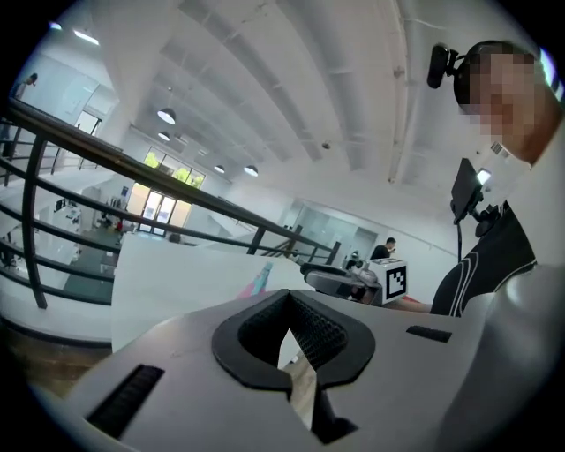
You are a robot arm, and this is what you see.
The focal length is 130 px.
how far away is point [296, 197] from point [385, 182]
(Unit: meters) Roughly 3.12 meters.
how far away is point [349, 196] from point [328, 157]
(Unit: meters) Roughly 1.62 meters.
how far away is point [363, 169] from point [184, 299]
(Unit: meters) Roughly 5.04 meters.
